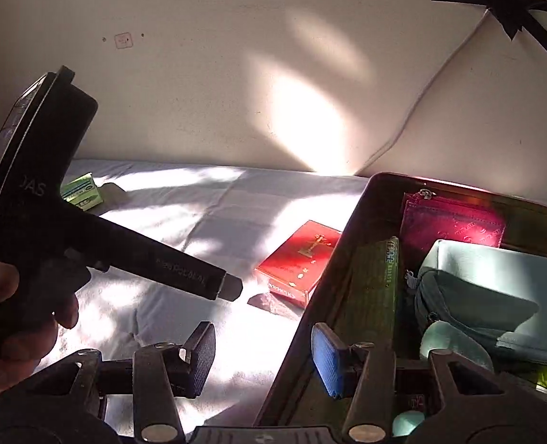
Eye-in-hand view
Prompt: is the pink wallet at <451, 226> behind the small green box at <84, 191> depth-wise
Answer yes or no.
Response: No

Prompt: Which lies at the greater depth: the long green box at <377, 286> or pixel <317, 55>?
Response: Pixel <317, 55>

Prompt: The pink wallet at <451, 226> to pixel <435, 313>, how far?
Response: About 0.097 meters

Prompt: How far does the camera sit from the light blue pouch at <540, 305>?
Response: About 0.219 meters

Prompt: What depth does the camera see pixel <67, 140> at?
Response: About 0.138 meters

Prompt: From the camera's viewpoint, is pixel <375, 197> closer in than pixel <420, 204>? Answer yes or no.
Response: No

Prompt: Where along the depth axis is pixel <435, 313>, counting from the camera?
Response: About 0.225 meters

